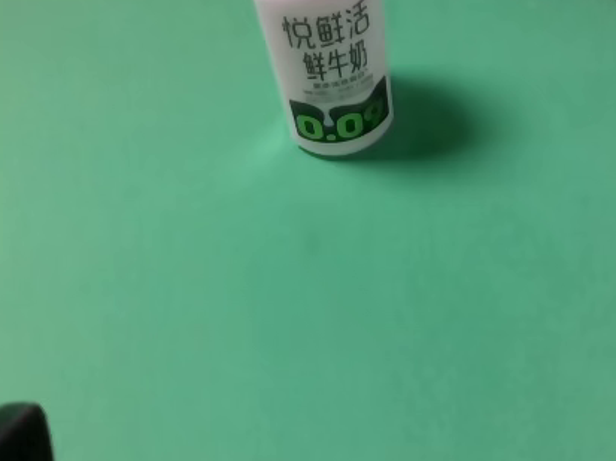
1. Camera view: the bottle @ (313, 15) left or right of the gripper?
left
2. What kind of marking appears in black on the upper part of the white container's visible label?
Chinese characters
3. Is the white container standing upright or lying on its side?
The white container is standing upright.
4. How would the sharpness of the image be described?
Slightly soft and blurry
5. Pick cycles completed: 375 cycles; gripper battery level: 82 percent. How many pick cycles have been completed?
A total of 375 pick cycles have been completed.
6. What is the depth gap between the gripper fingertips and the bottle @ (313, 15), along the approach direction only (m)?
0.236m
